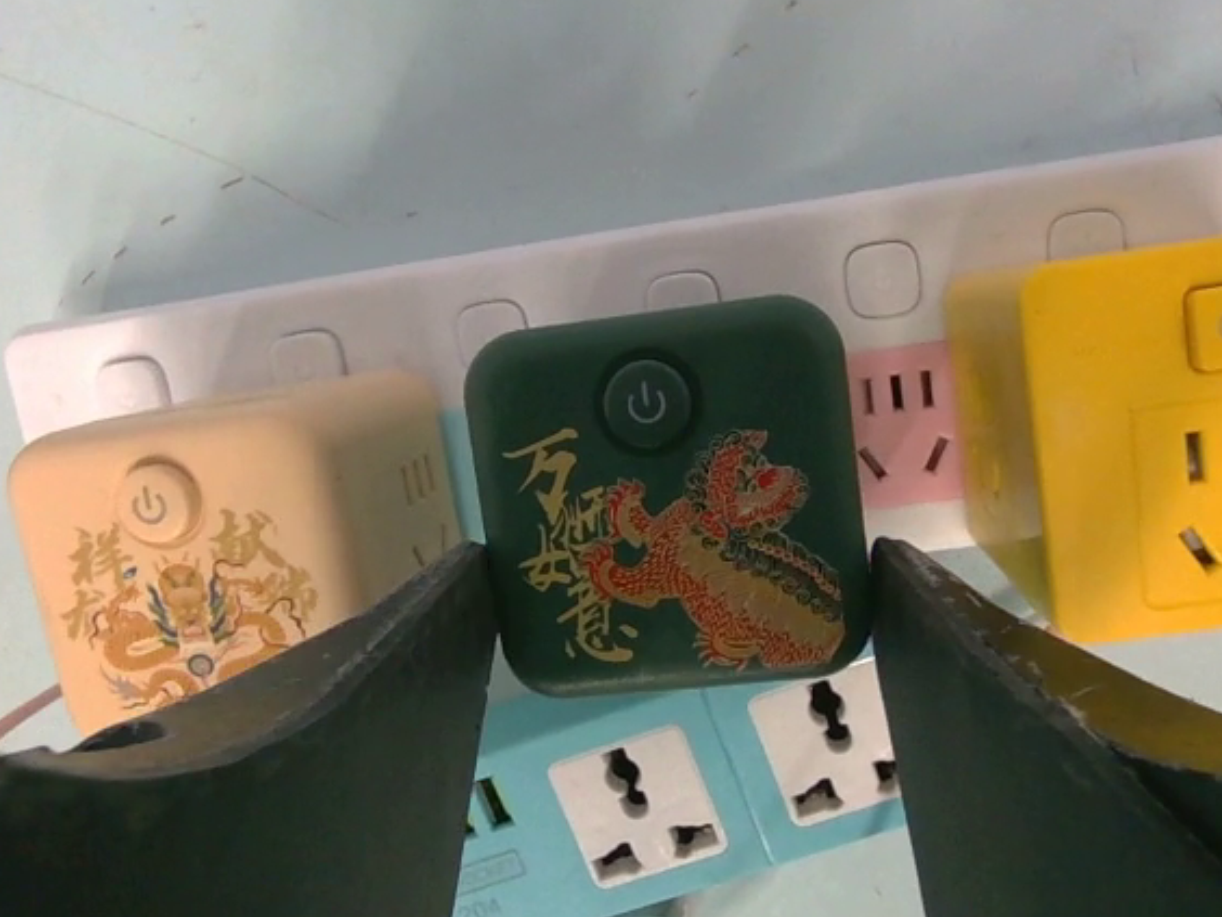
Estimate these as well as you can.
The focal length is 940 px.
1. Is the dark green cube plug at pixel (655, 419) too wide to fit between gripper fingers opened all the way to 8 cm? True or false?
False.
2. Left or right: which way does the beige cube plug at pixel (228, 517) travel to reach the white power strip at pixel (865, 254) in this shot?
right
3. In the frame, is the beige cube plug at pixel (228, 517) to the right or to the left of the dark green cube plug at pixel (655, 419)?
left
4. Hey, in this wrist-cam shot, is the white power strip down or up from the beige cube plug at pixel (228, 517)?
up
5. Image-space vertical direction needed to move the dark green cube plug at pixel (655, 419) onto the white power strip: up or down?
up
